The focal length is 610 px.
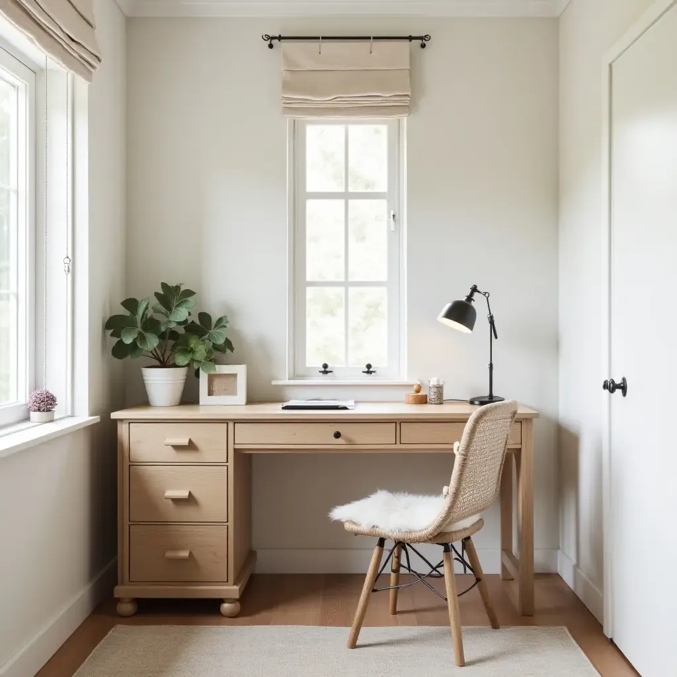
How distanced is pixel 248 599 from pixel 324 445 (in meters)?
0.77

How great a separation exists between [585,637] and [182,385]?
1.90 meters

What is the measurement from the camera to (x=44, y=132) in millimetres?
2369

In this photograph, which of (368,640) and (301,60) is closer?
(368,640)

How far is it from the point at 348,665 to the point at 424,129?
228 centimetres

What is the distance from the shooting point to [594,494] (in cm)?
246

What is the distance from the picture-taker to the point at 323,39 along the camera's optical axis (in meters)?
2.87

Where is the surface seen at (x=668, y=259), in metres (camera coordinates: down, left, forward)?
(-0.24, -0.98, 1.82)

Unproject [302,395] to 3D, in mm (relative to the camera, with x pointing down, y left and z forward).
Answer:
(271, 171, 2898)

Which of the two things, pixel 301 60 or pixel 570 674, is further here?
pixel 301 60

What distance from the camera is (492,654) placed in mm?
2131

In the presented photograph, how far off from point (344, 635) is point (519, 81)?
2.54 meters

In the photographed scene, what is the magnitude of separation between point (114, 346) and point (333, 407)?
99cm

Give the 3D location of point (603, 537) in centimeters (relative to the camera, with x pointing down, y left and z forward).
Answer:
(76, -101, 234)

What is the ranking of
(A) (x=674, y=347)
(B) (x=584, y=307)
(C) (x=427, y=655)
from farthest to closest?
(B) (x=584, y=307) → (C) (x=427, y=655) → (A) (x=674, y=347)

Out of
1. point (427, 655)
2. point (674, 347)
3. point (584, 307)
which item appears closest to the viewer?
point (674, 347)

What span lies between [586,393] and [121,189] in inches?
88.8

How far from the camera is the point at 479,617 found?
241 centimetres

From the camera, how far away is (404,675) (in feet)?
6.56

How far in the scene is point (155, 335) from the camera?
2.58 m

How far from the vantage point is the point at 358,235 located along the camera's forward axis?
2967mm

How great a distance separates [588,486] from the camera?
2514mm
